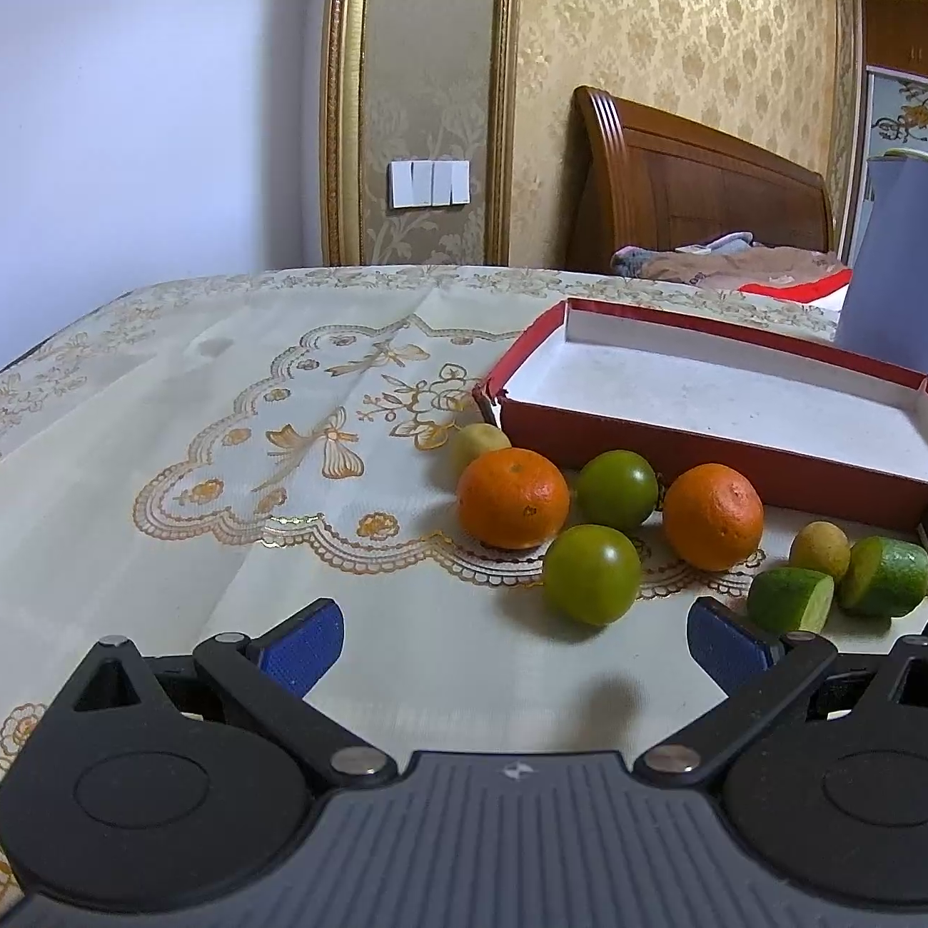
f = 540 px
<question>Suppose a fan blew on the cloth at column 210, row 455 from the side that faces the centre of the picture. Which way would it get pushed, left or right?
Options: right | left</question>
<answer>left</answer>
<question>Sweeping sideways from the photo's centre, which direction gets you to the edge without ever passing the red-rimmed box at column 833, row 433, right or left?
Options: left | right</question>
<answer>left</answer>
